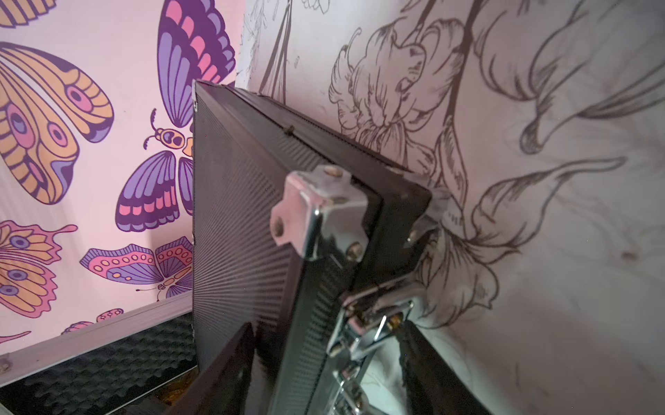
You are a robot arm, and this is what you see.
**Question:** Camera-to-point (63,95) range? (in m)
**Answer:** Around 0.274m.

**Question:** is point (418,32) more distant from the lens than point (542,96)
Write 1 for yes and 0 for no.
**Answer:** 1

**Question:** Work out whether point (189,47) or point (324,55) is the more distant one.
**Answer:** That's point (189,47).

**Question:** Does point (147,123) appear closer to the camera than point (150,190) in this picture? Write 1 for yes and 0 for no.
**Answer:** 1

